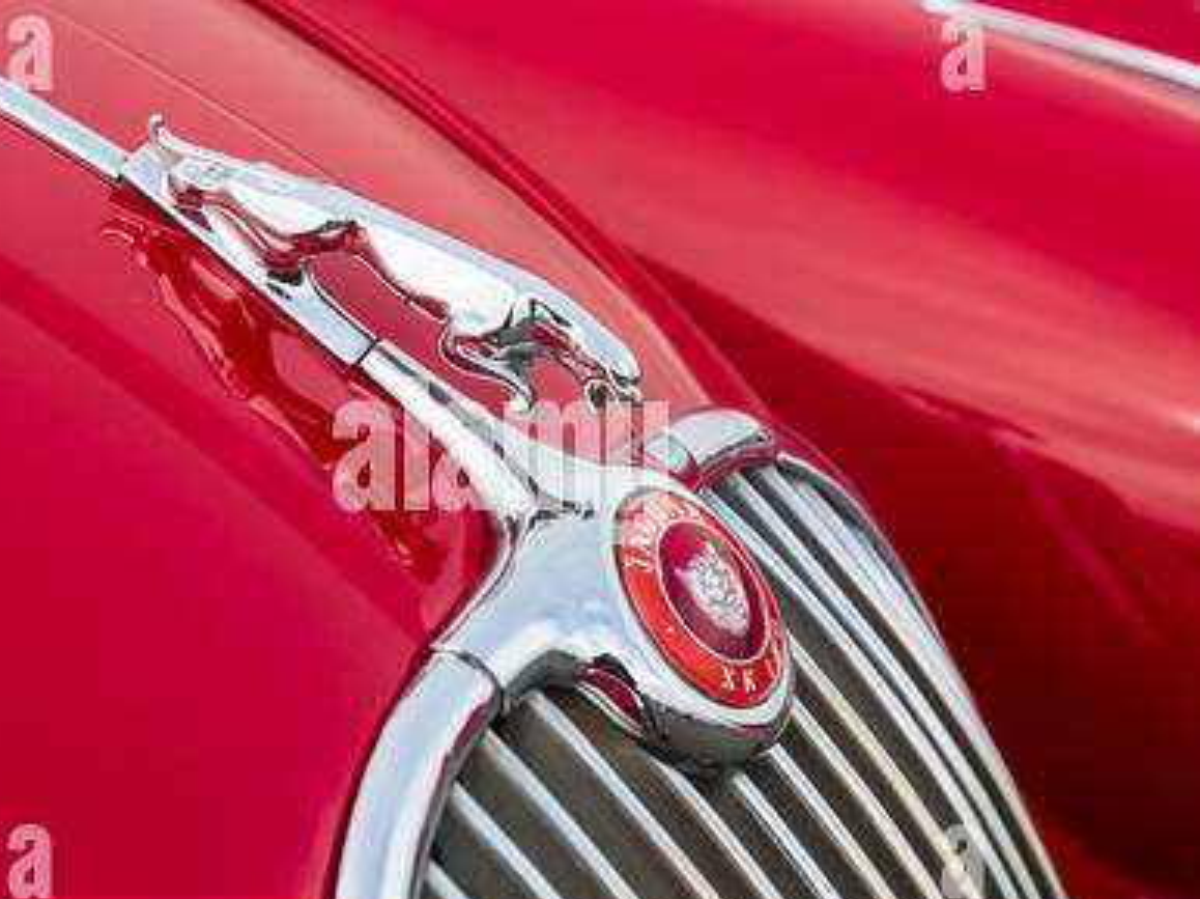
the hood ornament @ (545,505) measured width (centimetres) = 10
